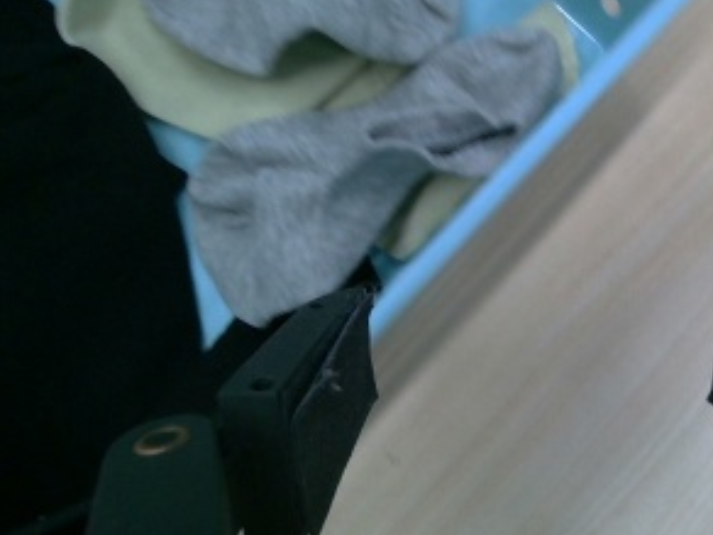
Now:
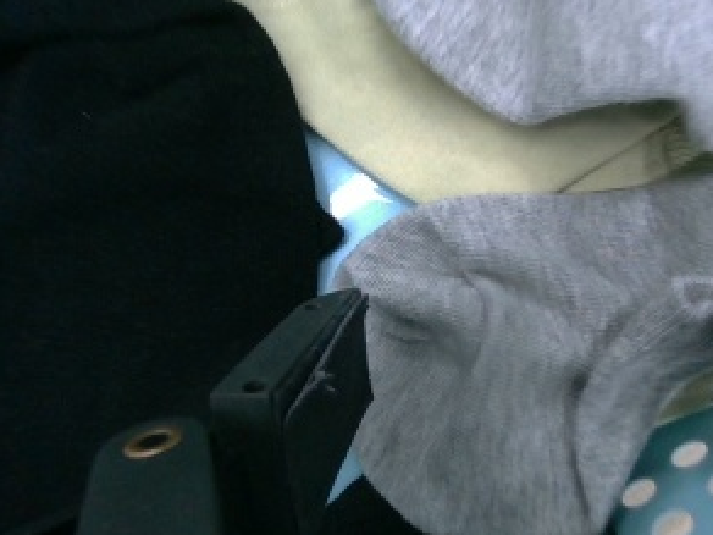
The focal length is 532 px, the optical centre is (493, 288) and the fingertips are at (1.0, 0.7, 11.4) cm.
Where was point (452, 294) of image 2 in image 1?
[249, 183]
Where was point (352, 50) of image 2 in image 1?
[164, 62]
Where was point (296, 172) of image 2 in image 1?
[143, 141]
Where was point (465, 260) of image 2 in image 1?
[247, 160]
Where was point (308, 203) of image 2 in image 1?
[157, 159]
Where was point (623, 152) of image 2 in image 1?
[350, 80]
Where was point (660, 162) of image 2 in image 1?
[378, 81]
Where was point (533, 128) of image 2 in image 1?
[275, 77]
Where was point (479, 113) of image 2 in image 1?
[247, 78]
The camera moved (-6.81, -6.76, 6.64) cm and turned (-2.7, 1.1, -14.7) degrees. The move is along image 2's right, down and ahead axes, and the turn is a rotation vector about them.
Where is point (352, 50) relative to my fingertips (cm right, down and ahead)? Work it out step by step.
Match in image 1: (164, 62)
Lens distortion: small
Without the rotation = (164, 62) rotated by (2.7, -1.1, 14.7) degrees = (216, -52)
Disparity in x = 216 - 352 = -136 px
Pixels from centre = 216 - 493 = -277 px
Depth = (focal length * move right - pixels from centre * move ahead) / disparity = (532 * (-6.81) - (-277) * 6.64) / (-136) = (-3622.92 - (-1839.28)) / (-136) = -1783.64 / (-136) = 13.1 cm
Right of the camera = (x - centre x) * depth / focal length = (352 - 493) * 13.1 / 532 = -3.5 cm
Down from the camera = (y - centre y) * depth / focal length = (50 - 288) * 13.1 / 532 = -5.9 cm
From the fingertips = (right, down, depth) - fingertips = (-3.5, -5.9, 13.1) - (1.0, 0.7, 11.4) = (-4.5, -6.6, 1.7) cm
Is that point where the fingertips would close? no
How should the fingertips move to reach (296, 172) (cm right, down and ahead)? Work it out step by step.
Match in image 1: (143, 141)
Lens distortion: small
Without the rotation = (143, 141) rotated by (2.7, -1.1, 14.7) degrees = (175, 23)
Disparity in y = 23 - 172 = -149 px
Pixels from centre = 23 - 288 = -265 px
Depth = (focal length * move down - pixels from centre * move ahead) / disparity = (532 * (-6.76) - (-265) * 6.64) / (-149) = (-3596.32 - (-1759.6)) / (-149) = -1836.72 / (-149) = 12.3 cm
Right of the camera = (x - centre x) * depth / focal length = (296 - 493) * 12.3 / 532 = -4.6 cm
Down from the camera = (y - centre y) * depth / focal length = (172 - 288) * 12.3 / 532 = -2.7 cm
From the fingertips = (right, down, depth) - fingertips = (-4.6, -2.7, 12.3) - (1.0, 0.7, 11.4) = (-5.6, -3.4, 0.9) cm
Is that point where the fingertips would close? no
